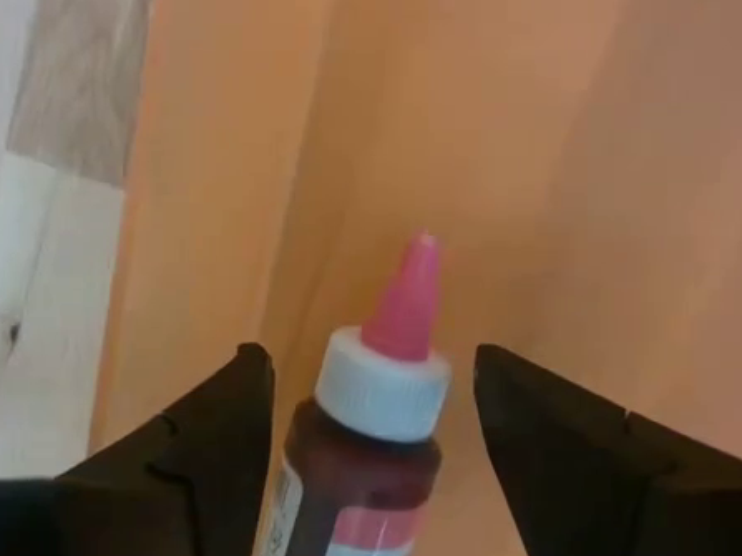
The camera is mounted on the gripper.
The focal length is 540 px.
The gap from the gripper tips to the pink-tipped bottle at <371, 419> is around 1 cm.
